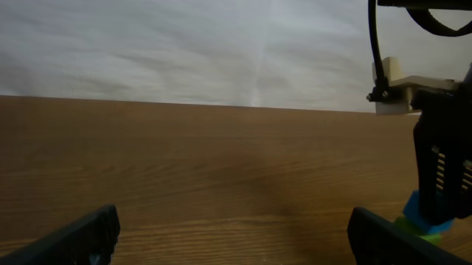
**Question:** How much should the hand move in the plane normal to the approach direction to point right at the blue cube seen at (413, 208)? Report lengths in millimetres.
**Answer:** 167 mm right, 91 mm down

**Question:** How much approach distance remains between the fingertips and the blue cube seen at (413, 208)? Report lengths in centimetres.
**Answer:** 11.0 cm

